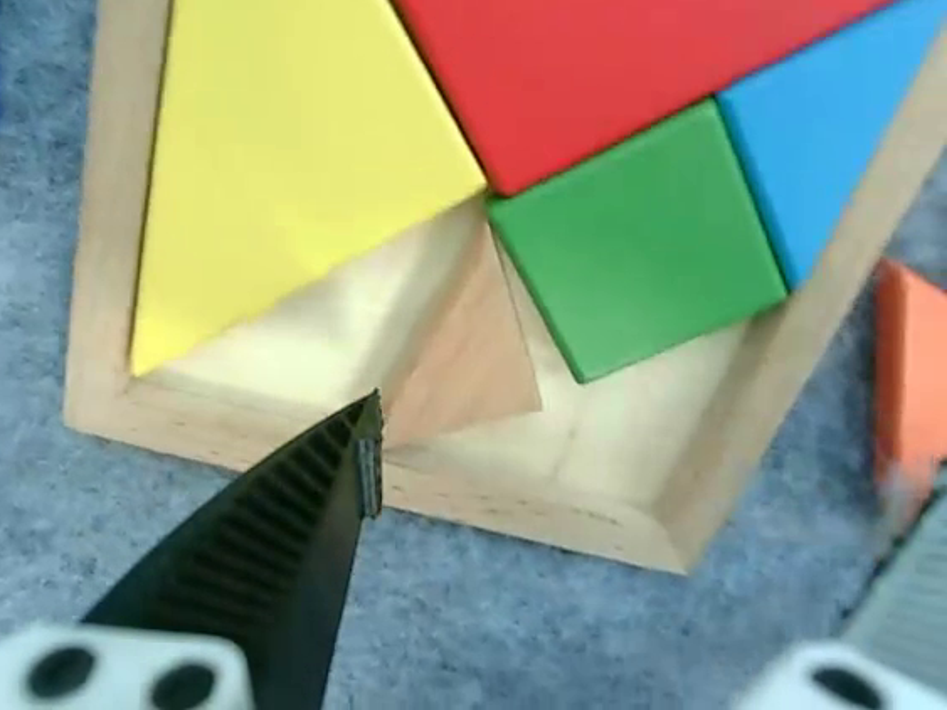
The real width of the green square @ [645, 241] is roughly 3.6 cm.
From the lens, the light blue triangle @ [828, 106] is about 10.9 cm away.
